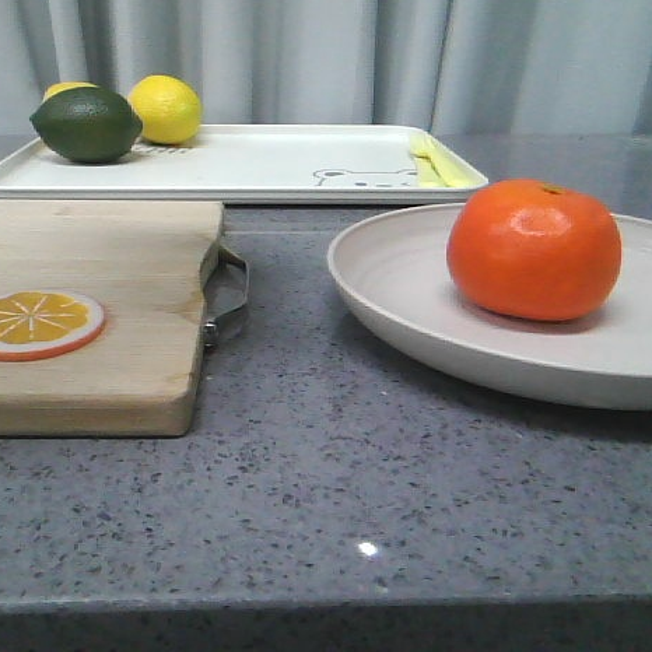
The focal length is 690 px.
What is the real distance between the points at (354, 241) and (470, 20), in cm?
48.7
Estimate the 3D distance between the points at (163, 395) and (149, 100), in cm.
48.6
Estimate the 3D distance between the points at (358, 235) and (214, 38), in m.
0.45
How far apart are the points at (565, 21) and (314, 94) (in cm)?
29.6
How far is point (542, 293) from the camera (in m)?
0.28
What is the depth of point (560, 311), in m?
0.28
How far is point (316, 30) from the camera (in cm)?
73.3
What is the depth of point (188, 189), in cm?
48.0
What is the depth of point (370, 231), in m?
0.37
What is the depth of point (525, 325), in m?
0.30
